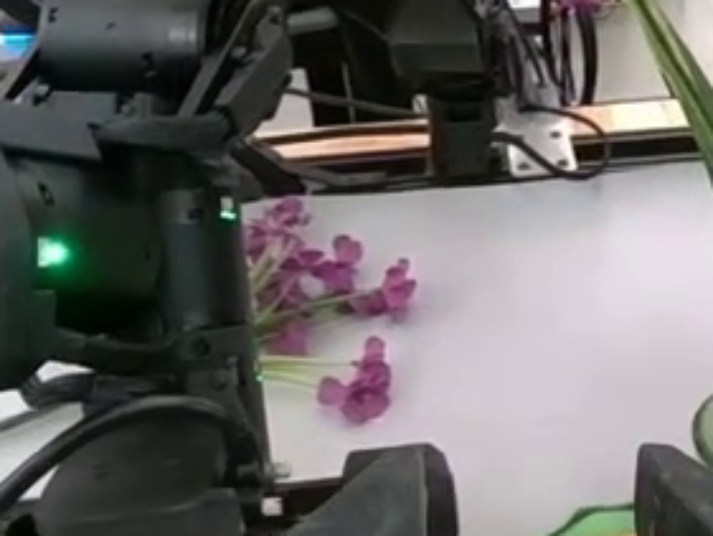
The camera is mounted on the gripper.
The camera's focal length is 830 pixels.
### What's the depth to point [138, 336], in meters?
0.254 m

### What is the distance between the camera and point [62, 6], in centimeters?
27.3 cm

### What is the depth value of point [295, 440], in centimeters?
44.8 cm

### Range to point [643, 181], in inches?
25.0 in

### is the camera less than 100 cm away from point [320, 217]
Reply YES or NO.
YES

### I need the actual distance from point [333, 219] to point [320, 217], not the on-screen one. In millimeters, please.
11 mm

